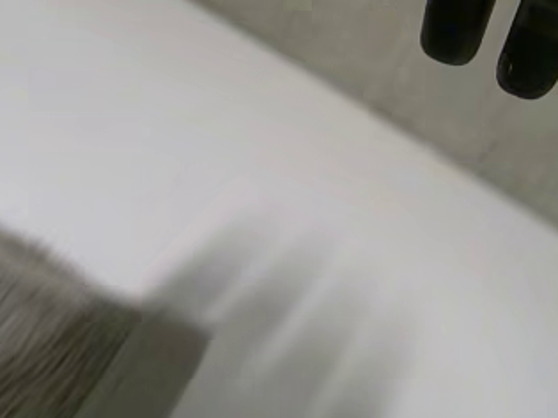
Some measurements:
distance from camera to the spot at pixel (417,43):
0.540 m.
distance from camera to the spot at pixel (128,2):
0.522 m.
camera-to-spot at pixel (413,4) distance:
0.533 m.
Distance (the spot at pixel (404,20), the spot at pixel (201,43)):
0.155 m.
the spot at pixel (282,66) depth from viewpoint:
0.560 m.
the spot at pixel (371,46) distance to camera:
0.554 m.
